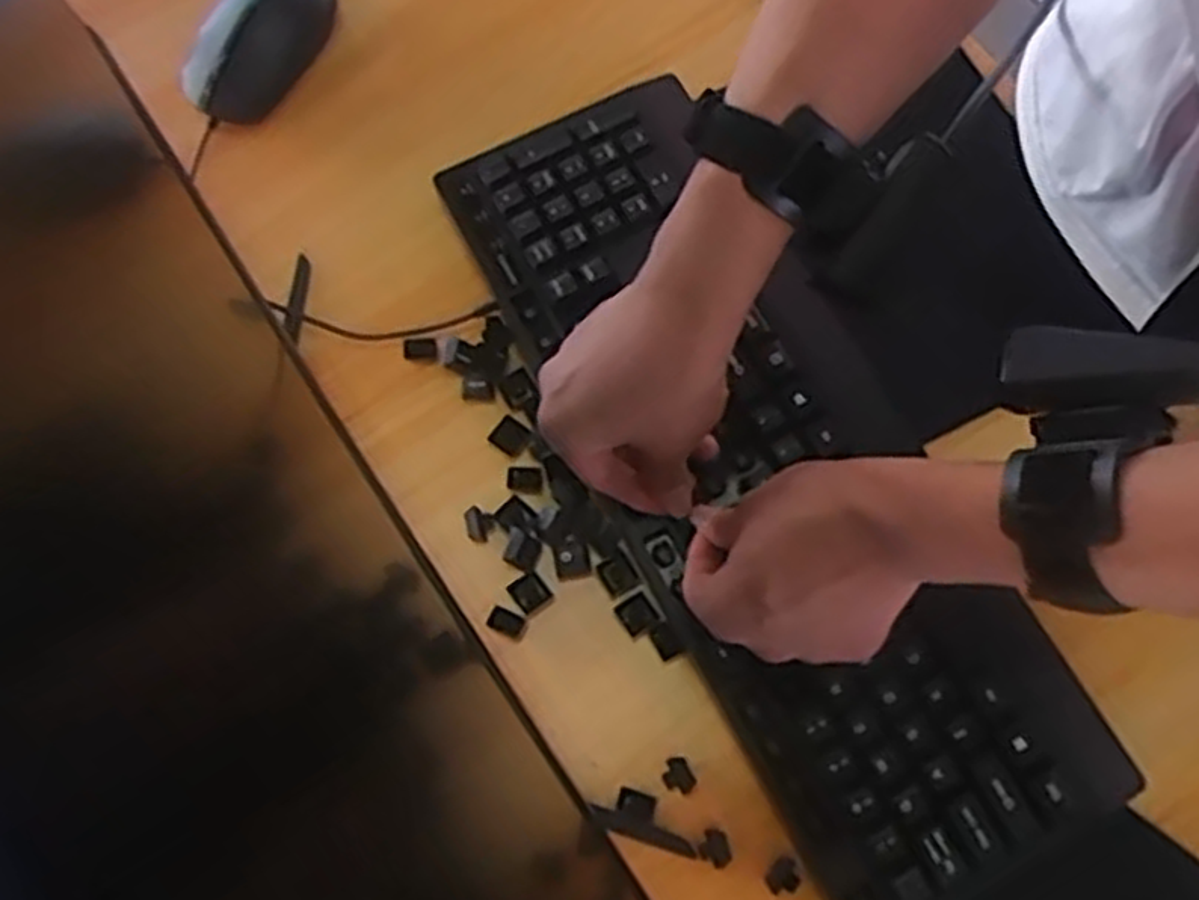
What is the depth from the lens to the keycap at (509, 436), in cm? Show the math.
Edge pixels: (495, 425), (526, 449)
Real size parallel to the image plane ≈ 2.0 cm
Size in pixels = sqrt((526 - 495)^2 + (449 - 425)^2) = 39 px
Focal length ≈ 1030 px
Depth = focal length * real size / size in pixels = 1030 * 2.0 / 39 = 52.8 cm
